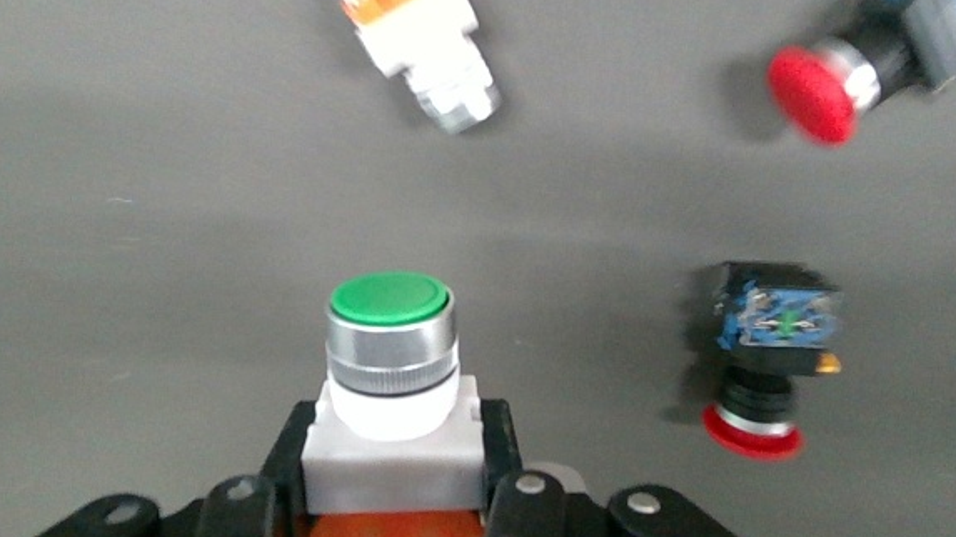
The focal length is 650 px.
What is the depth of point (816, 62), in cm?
21.5
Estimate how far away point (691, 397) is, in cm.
29.0
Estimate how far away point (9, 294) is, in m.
0.282
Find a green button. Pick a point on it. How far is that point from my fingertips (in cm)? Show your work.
Where the fingertips would meet: at (403, 465), depth ≈ 16.4 cm
Green button: at (384, 297), depth ≈ 13.8 cm
Forward = object depth − fingertip depth = 13.8 − 16.4 = -2.6 cm
Right of the fingertips ≈ -0.2 cm
Down from the fingertips ≈ -4.6 cm
Straight-line distance = √(forward² + right² + down²) = √((-2.6)² + (-0.2)² + (-4.6)²) = 5.3 cm
